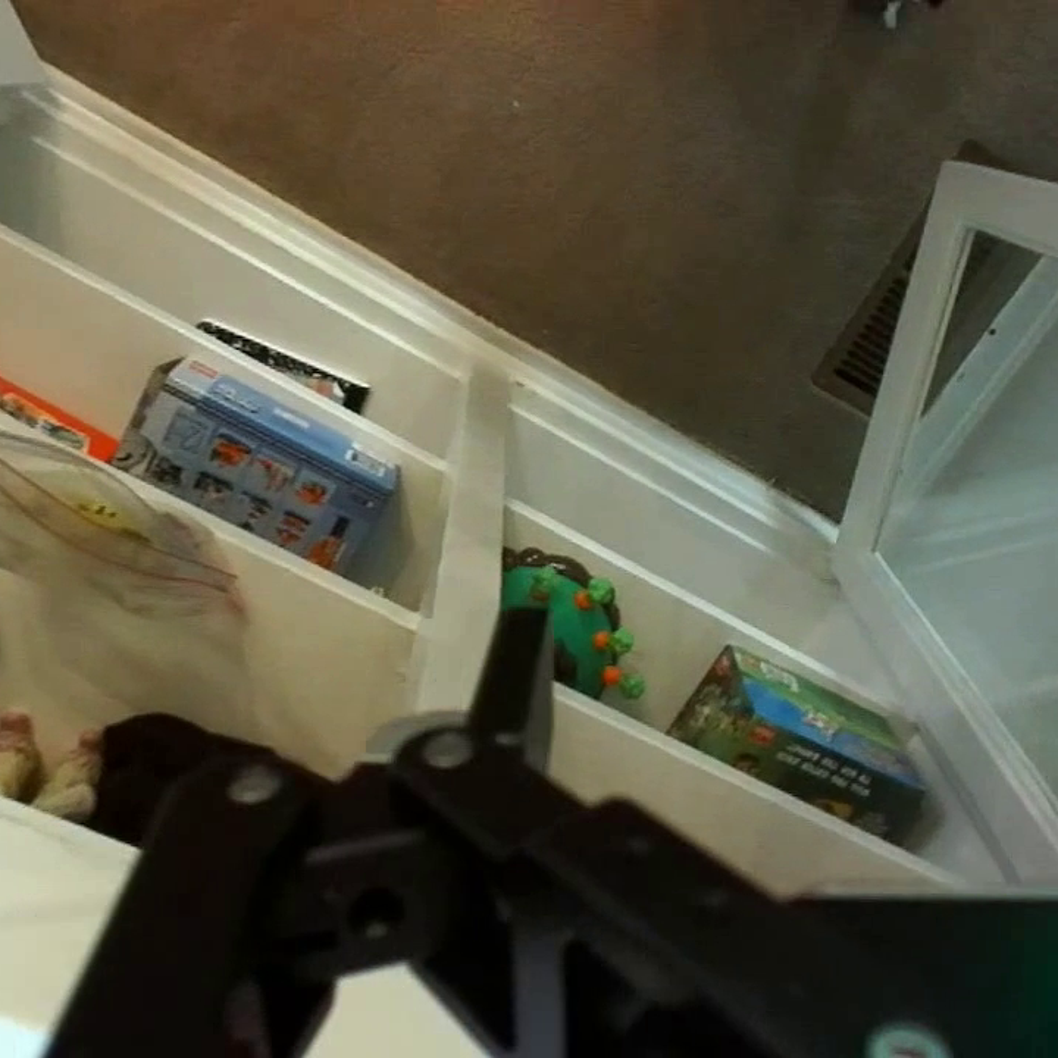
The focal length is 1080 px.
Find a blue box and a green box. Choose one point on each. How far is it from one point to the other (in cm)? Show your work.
Blue box: pixel (272, 463), depth ≈ 85.9 cm
Green box: pixel (801, 742), depth ≈ 95.2 cm
Offset across the image ≈ 49.8 cm
Depth offset = 95.2 - 85.9 = 9.3 cm
Distance = sqrt(offset across the image^2 + depth offset^2) = sqrt(49.8^2 + 9.3^2) = 50.7 cm
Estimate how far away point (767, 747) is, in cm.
95.0
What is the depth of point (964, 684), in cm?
110.6
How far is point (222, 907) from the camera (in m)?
0.090
